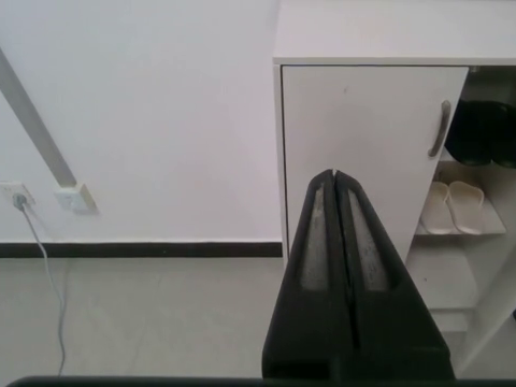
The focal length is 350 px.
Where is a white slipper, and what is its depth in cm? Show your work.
Pixel: (464, 203)
Opposite edges: (449, 207), (480, 208)
Size in the image = sqrt((480 - 449)^2 + (208 - 207)^2) = 31 px
True size ≈ 8.3 cm
Depth = focal length * true size / size in the image = 350 * 8.3 / 31 = 93.7 cm
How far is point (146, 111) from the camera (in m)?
0.870
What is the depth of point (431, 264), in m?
1.082
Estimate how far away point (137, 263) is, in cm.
123.4
